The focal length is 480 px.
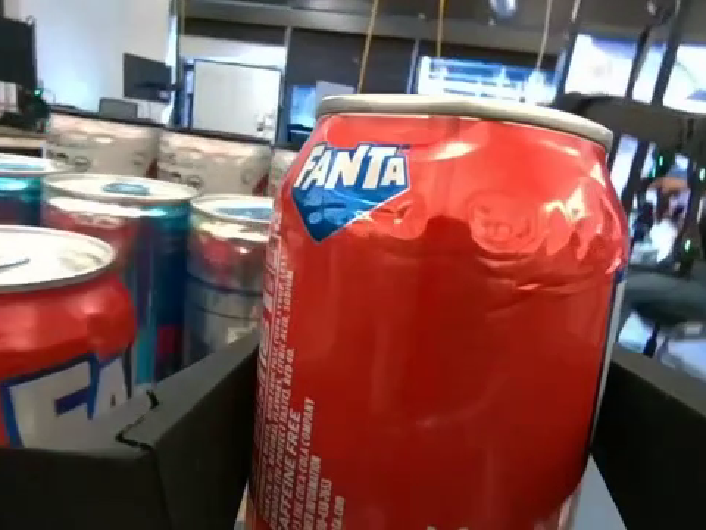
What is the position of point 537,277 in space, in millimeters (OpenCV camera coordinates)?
(26, 2, 66)

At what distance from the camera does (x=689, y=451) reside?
0.066 meters

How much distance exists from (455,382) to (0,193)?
0.588 feet

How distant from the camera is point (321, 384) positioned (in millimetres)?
71

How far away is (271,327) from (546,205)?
47mm

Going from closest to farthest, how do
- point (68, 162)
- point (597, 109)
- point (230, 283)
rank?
point (230, 283), point (68, 162), point (597, 109)

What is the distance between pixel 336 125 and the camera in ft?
0.249

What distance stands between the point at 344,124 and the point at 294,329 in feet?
0.108

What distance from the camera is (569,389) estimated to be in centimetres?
7.1

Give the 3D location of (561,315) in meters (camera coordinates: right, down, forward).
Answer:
(0.030, 0.007, 0.068)

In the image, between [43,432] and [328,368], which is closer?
[328,368]

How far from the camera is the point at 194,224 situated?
0.170 metres

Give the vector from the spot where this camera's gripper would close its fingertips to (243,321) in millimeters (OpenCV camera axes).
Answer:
(-53, 0, 60)

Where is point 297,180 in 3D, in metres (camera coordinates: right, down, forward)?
(-0.009, -0.013, 0.075)

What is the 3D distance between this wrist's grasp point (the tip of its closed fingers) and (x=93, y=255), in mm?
93

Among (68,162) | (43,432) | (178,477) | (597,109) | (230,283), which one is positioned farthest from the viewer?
(597,109)

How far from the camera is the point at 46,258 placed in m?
0.126

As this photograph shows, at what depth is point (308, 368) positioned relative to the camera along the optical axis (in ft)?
0.237

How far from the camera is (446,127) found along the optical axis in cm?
7.0

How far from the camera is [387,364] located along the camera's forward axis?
67 mm

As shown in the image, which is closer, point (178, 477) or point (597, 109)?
point (178, 477)

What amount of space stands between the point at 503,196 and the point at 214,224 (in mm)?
121

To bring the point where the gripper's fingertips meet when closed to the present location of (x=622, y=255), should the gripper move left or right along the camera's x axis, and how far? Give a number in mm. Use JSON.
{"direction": "right", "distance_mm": 28}

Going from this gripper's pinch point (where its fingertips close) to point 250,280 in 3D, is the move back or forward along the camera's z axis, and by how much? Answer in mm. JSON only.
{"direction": "forward", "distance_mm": 56}

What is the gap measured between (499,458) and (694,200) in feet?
1.735

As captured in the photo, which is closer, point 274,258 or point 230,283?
point 274,258

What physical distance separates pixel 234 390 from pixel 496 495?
0.149 feet
